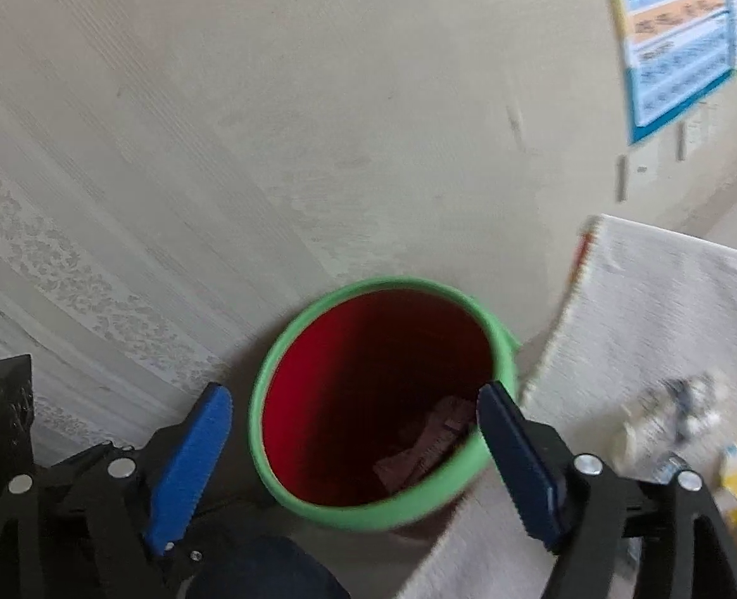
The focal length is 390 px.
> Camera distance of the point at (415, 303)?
about 38.8 centimeters
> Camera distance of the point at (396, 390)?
about 50.4 centimeters
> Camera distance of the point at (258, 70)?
about 25.4 centimeters
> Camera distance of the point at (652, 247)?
about 29.1 centimeters
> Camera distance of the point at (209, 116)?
about 26.6 centimeters
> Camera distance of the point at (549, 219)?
about 47.1 centimeters
